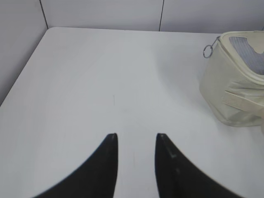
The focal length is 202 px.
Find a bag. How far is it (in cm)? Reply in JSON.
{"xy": [235, 86], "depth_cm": 36.4}
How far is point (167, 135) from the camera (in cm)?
40.7
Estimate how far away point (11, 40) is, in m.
0.508
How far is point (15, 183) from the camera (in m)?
0.332
